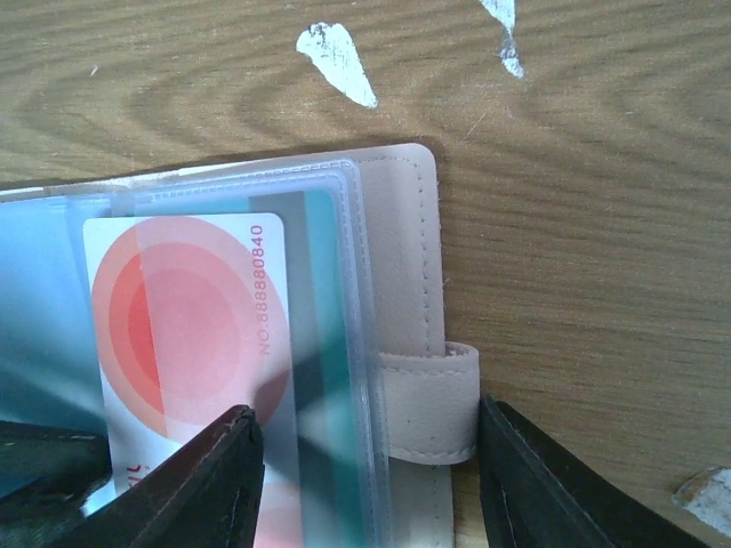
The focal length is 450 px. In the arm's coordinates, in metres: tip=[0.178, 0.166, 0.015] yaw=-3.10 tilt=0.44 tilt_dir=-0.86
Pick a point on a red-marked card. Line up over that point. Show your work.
Red-marked card: pixel (191, 319)
Spot straight below the gripper: (369, 429)
Offset right in the picture: about -0.039 m
Offset up in the picture: about 0.024 m
Picture right, in the arm's axes = (cos(yaw), sin(yaw)) = (cos(-3.10), sin(-3.10)) = (-0.999, -0.042)
Picture up, in the arm's axes = (-sin(yaw), cos(yaw)) = (0.042, -0.999)
Move = offset right * picture right + offset up * picture up = -0.039 * (-0.999, -0.042) + 0.024 * (0.042, -0.999) = (0.040, -0.022) m
Target = tip + move = (0.178, 0.166) + (0.040, -0.022) = (0.218, 0.144) m
Length of the move = sqrt(0.040^2 + (-0.022)^2) = 0.046 m
Lined up to begin with (within 0.02 m)? 0.046 >= 0.02, so no
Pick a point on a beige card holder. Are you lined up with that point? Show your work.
Beige card holder: pixel (430, 371)
Spot straight below the gripper: (369, 429)
Offset right in the picture: about 0.014 m
Offset up in the picture: about 0.014 m
Picture right, in the arm's axes = (cos(yaw), sin(yaw)) = (cos(-3.10), sin(-3.10)) = (-0.999, -0.042)
Picture up, in the arm's axes = (-sin(yaw), cos(yaw)) = (0.042, -0.999)
Move = offset right * picture right + offset up * picture up = 0.014 * (-0.999, -0.042) + 0.014 * (0.042, -0.999) = (-0.013, -0.015) m
Target = tip + move = (0.178, 0.166) + (-0.013, -0.015) = (0.165, 0.151) m
Length of the move = sqrt((-0.013)^2 + (-0.015)^2) = 0.01985 m
Lined up (within 0.02 m)? 0.01985 < 0.02, so yes
